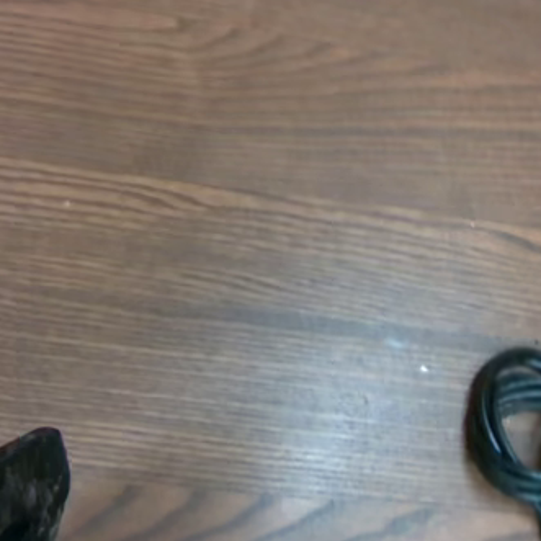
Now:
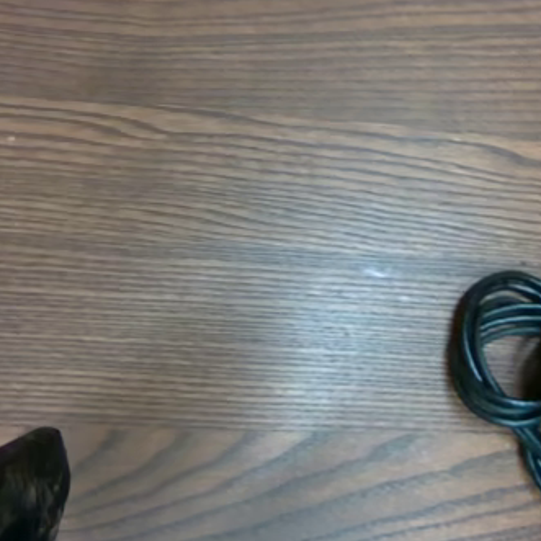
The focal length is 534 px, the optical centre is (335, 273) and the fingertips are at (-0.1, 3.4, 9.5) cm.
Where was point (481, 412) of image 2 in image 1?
[500, 485]
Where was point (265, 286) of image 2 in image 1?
[289, 351]
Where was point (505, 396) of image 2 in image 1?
[525, 468]
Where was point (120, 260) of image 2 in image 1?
[153, 318]
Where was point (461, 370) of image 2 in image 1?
[480, 440]
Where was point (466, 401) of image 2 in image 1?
[486, 473]
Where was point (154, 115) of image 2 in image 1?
[197, 190]
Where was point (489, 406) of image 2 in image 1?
[509, 478]
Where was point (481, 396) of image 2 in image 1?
[500, 467]
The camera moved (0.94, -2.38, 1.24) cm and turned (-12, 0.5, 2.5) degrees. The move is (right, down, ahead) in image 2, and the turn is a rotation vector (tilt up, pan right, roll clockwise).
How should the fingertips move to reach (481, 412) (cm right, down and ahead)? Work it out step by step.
Match in image 1: (500, 485)
Lens distortion: small
Without the rotation = (500, 485) rotated by (12, -0.5, -2.5) degrees = (492, 357)
Parallax in y = 357 - 412 = -55 px
Pixels from centre = 357 - 273 = 84 px
Depth = (focal length * move down - pixels from centre * move ahead) / parallax = (534 * (-2.38) - 84 * 1.24) / (-55) = (-1270.92 - 104.16) / (-55) = -1375.08 / (-55) = 25.0 cm
Right of the camera = (x - centre x) * depth / focal length = (481 - 335) * 25.0 / 534 = 6.8 cm
Down from the camera = (y - centre y) * depth / focal length = (412 - 273) * 25.0 / 534 = 6.5 cm
Offset = (right, down, depth) - fingertips = (6.8, 6.5, 25.0) - (-0.1, 3.4, 9.5) = (6.9, 3.1, 15.5) cm
Between the fingers? no
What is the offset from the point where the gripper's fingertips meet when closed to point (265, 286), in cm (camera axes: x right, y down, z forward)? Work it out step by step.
Match in image 1: (289, 351)
Lens distortion: small
Without the rotation = (289, 351) rotated by (12, -0.5, -2.5) degrees = (286, 241)
Parallax in y = 241 - 286 = -45 px
Pixels from centre = 241 - 273 = -32 px
Depth = (focal length * move down - pixels from centre * move ahead) / parallax = (534 * (-2.38) - (-32) * 1.24) / (-45) = (-1270.92 - (-39.68)) / (-45) = -1231.24 / (-45) = 27.4 cm
Right of the camera = (x - centre x) * depth / focal length = (265 - 335) * 27.4 / 534 = -3.6 cm
Down from the camera = (y - centre y) * depth / focal length = (286 - 273) * 27.4 / 534 = 0.7 cm
Offset = (right, down, depth) - fingertips = (-3.6, 0.7, 27.4) - (-0.1, 3.4, 9.5) = (-3.5, -2.7, 17.9) cm
Between the fingers? no
